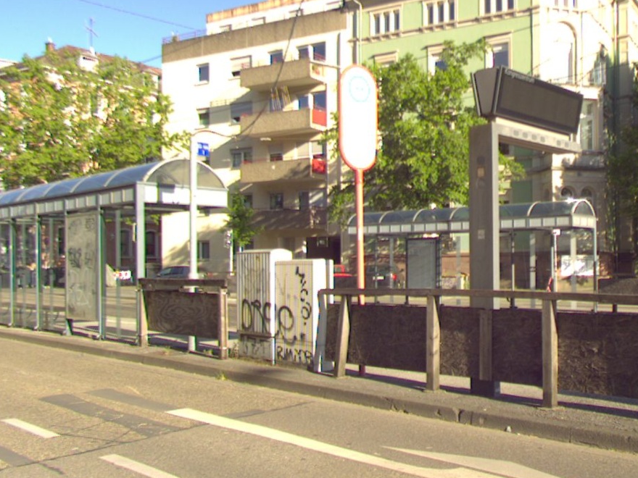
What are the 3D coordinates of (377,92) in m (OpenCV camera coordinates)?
(0.72, -1.70, 8.65)

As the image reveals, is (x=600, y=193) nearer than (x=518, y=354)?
No

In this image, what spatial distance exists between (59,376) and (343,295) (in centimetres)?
412

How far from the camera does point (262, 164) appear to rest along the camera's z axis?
44.9 meters

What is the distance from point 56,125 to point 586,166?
2840 centimetres

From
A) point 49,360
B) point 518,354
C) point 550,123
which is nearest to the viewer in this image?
point 518,354

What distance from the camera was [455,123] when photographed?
33.9m

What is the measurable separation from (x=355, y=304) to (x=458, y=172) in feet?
73.2

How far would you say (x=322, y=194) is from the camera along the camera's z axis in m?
42.3

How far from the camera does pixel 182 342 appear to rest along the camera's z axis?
12826mm

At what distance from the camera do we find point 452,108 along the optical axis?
37.3m

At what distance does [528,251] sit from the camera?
34466 millimetres

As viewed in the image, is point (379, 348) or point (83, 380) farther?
point (83, 380)

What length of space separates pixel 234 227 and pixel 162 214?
25.8m

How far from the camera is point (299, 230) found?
4116cm

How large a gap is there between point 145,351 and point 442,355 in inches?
232

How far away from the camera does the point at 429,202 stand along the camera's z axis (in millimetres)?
32219

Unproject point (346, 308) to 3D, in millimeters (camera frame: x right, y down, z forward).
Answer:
(346, 785, 8391)

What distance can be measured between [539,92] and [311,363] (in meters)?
4.07

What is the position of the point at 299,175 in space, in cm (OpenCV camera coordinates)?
(-96, -346, 4130)

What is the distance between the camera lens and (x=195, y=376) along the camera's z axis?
964 centimetres

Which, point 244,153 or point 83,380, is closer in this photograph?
point 83,380

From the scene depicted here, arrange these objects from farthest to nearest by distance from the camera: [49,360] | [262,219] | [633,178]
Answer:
1. [262,219]
2. [633,178]
3. [49,360]
